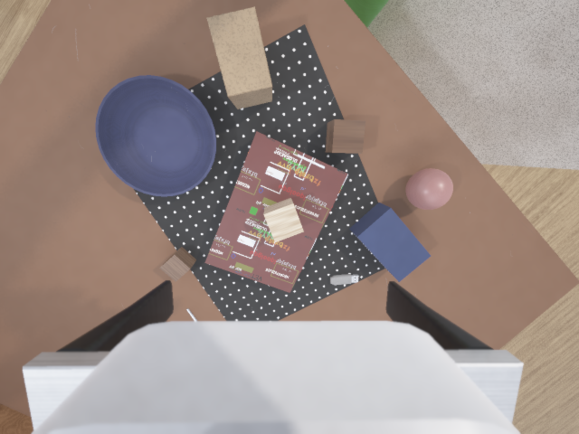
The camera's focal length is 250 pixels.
is the bowl at <156, 136> closer than 20 centimeters to the camera
Answer yes or no.

no

is the block at <282, 220> closer than 46 centimeters to the camera
Answer yes or no.

yes

is the box at <242, 57> closer than 40 centimeters to the camera
Answer yes or no.

yes

is the book at <262, 189> closer than 20 centimeters to the camera
Answer yes or no.

no

is the USB stick at <344, 278> closer than 73 centimeters to the camera
Answer yes or no.

yes

is pixel <267, 184> closer than 77 centimeters to the camera
Answer yes or no.

yes

distance from the bowl at <156, 136> to the block at <282, 220>? Use cm.

The straight-line distance between the bowl at <156, 136> and the block at <282, 220> is 19.8 centimeters.

Work out whether pixel <417, 72> or pixel <288, 163> is the more distant one.

Between pixel <417, 72> and pixel <288, 163>, the greater distance from the camera belongs to pixel <417, 72>.

